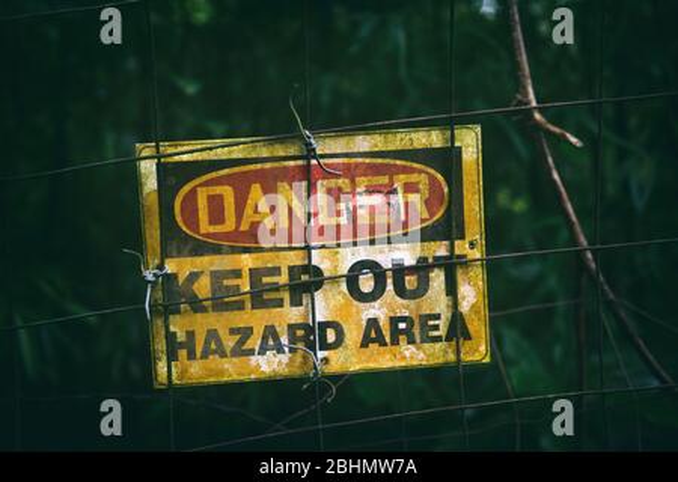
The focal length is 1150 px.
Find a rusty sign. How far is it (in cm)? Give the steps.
Pixel: (348, 255)
Endpoints: (149, 264), (484, 243)
Apparent size = sqrt((484 - 149)^2 + (264 - 243)^2) = 336 px
True size: about 35.0 cm
Depth = focal length * true size / apparent size = 1150 * 35.0 / 336 = 119.8 cm
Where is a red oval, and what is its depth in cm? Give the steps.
Pixel: (332, 204)
Endpoints: (175, 210), (446, 195)
Apparent size = sqrt((446 - 175)^2 + (210 - 195)^2) = 271 px
True size: about 28.3 cm
Depth = focal length * true size / apparent size = 1150 * 28.3 / 271 = 120.1 cm
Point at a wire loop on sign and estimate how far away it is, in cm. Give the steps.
Pixel: (311, 142)
Endpoints: (290, 95), (333, 175)
Apparent size = sqrt((333 - 290)^2 + (175 - 95)^2) = 91 px
True size: about 9.3 cm
Depth = focal length * true size / apparent size = 1150 * 9.3 / 91 = 117.5 cm
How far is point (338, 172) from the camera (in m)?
1.194
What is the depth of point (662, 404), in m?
1.408
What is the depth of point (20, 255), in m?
1.659
